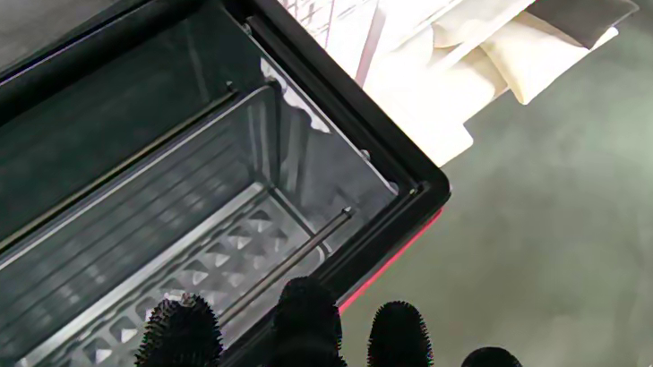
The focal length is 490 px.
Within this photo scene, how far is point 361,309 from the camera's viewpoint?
0.667m

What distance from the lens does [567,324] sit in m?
0.667

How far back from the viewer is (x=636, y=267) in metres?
0.719

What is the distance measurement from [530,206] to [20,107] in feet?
2.308

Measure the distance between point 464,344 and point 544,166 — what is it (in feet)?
1.137

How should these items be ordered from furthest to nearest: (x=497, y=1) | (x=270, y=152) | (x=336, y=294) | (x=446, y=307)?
(x=497, y=1), (x=446, y=307), (x=270, y=152), (x=336, y=294)

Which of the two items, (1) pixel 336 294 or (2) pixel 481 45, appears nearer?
(1) pixel 336 294

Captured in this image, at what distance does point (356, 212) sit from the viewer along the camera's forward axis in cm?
31.2

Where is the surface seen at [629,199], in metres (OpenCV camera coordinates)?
(0.524, 0.025, 0.778)

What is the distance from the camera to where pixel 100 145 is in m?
0.318

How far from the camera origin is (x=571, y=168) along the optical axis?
797mm

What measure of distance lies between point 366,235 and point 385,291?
47.8cm

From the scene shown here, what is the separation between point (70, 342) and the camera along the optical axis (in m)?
0.379

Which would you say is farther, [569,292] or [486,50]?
[486,50]

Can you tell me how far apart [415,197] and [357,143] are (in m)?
0.042

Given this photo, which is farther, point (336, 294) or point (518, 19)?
point (518, 19)

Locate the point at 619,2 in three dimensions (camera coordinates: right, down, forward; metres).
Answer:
(0.599, -0.375, 0.946)

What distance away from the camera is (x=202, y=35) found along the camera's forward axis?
0.297 meters

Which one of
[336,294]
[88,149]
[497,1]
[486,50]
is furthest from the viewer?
[486,50]

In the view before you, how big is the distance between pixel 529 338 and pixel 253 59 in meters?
0.575

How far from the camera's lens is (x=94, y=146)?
31.5 cm

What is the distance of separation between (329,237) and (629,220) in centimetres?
66.1

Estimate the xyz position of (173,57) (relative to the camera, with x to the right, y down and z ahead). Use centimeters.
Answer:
(-8.4, -7.0, 30.1)
